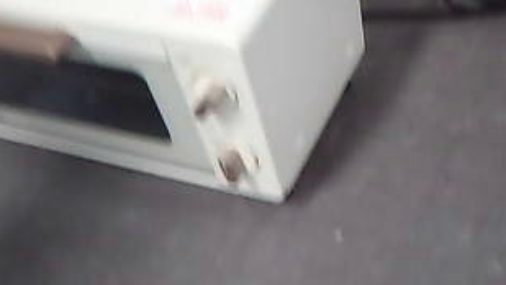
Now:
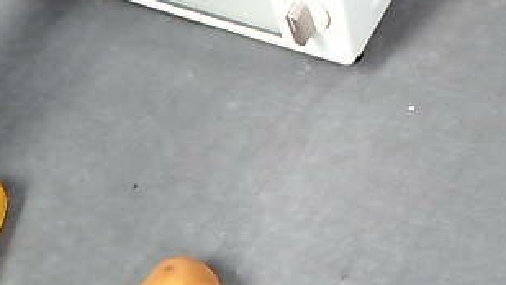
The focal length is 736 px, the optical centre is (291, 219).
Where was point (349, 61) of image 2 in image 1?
[279, 198]
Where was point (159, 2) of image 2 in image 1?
[101, 154]
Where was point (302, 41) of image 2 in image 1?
[234, 182]
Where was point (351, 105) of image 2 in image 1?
[283, 236]
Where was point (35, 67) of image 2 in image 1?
out of view
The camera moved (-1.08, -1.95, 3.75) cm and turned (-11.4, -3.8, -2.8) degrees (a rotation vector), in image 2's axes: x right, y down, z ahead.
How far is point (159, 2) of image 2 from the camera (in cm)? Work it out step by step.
In image 1: (101, 154)
Lens distortion: small
Corrected for the turn = (101, 154) rotated by (11.4, 3.8, 2.8) degrees = (153, -5)
Disparity in y = -5 - 2 = -7 px, too small to triangulate
Estimated depth: about 63.9 cm
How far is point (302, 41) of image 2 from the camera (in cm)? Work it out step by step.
In image 1: (234, 182)
Lens distortion: small
Corrected for the turn = (234, 182) rotated by (11.4, 3.8, 2.8) degrees = (288, 30)
Disparity in x = 288 - 302 = -14 px
Pixels from centre = 288 - 291 = -3 px
Depth = (focal length * move right - pixels from centre * move ahead) / disparity = (736 * (-1.08) - (-3) * 3.75) / (-14) = (-794.88 - (-11.25)) / (-14) = -783.63 / (-14) = 56.0 cm
